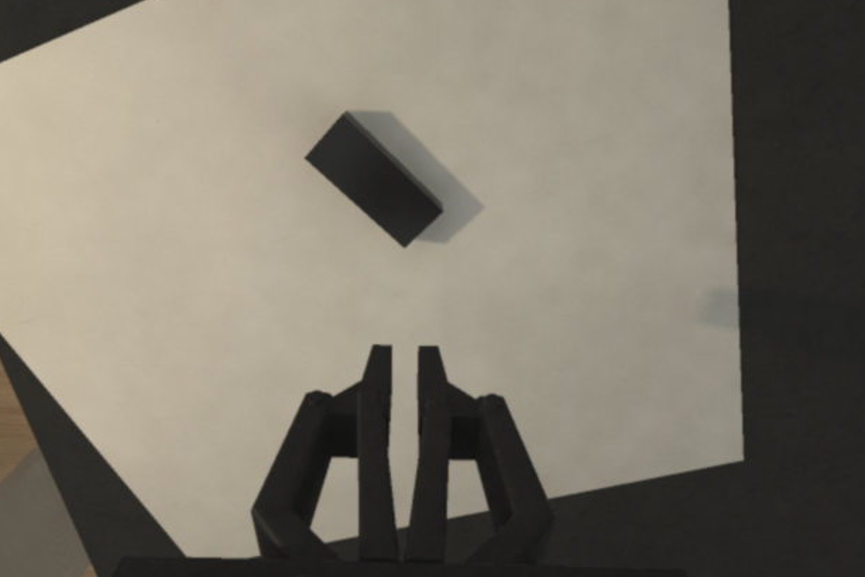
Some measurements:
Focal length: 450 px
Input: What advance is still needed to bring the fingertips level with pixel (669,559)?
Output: That'd be 0.083m.
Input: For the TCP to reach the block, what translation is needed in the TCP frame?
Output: I'd say 0.015m to the left, 0.042m up and 0.079m forward.
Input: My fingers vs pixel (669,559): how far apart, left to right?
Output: Probably 0.199m to the right.
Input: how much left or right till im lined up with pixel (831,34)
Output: 0.180m to the right to line up with pixel (831,34).
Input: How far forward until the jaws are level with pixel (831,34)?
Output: That'd be 0.095m.
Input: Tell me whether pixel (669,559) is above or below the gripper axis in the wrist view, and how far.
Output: 0.251m down in the tool frame.
